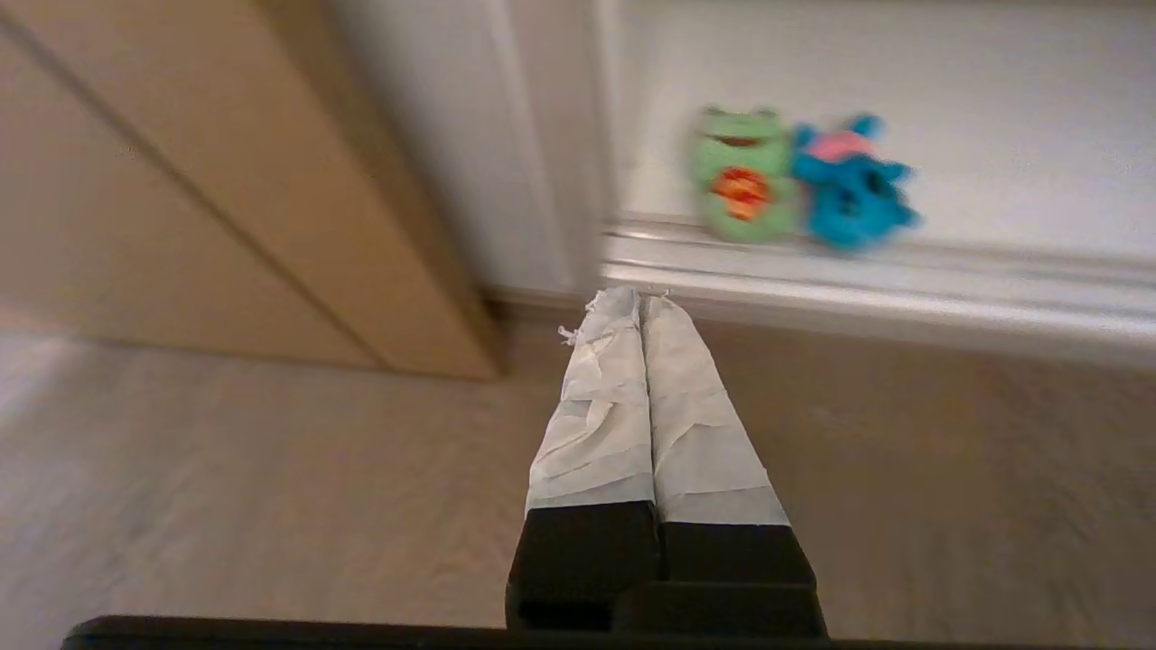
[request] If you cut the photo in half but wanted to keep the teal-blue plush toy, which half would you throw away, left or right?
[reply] left
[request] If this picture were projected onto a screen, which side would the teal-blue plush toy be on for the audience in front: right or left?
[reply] right
